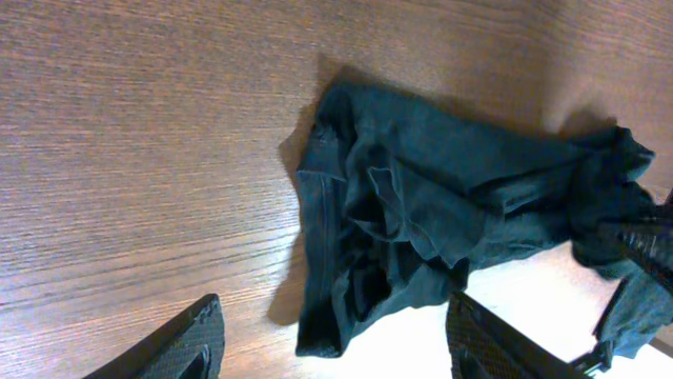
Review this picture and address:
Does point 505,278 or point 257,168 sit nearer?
point 257,168

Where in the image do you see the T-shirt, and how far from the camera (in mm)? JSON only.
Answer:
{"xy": [422, 200], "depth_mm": 229}

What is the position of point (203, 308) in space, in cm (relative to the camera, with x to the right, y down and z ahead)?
(-3.3, 2.9, 8.3)

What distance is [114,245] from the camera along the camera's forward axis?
17.5cm

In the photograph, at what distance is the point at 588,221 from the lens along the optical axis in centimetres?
32.0

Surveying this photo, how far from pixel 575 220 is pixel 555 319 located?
0.24 meters

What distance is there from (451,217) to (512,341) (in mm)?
181

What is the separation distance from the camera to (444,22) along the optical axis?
0.730 ft

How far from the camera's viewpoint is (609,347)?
2.044 feet

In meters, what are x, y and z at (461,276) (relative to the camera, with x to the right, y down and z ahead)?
(0.095, 0.066, 0.262)

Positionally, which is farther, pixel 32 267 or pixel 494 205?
pixel 494 205

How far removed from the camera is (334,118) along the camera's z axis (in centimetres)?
20.2

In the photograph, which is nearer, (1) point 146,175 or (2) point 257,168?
(1) point 146,175

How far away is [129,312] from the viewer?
0.628 feet

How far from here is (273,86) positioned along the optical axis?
0.18m

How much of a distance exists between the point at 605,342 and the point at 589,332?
0.07 meters

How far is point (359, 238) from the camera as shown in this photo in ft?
0.76

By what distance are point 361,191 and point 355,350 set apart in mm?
164
